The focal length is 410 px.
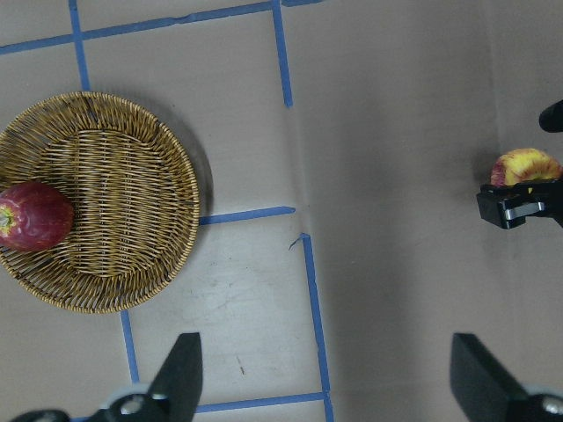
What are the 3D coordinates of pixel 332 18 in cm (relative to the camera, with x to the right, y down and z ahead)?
(5.5, -22.3, 47.4)

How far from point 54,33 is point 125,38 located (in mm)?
85

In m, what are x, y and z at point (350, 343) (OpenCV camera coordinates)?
(0.079, 0.163, 0.497)

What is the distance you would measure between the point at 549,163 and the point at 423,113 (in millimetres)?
141

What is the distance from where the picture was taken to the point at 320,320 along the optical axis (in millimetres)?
496

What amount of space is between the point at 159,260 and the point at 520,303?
438 mm

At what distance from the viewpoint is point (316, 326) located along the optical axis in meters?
0.50

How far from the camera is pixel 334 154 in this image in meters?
0.48

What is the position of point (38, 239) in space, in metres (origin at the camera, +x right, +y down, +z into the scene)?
(-0.274, 0.033, 0.450)

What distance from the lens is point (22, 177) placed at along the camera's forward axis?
19.13 inches

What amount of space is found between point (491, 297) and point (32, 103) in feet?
1.97

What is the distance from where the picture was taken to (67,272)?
0.49m

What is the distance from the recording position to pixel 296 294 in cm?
49.5

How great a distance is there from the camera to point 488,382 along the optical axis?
117 millimetres

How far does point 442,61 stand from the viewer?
474 millimetres

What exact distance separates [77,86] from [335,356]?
0.45 m

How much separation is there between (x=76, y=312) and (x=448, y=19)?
0.57m

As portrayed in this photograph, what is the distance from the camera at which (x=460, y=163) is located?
0.48m
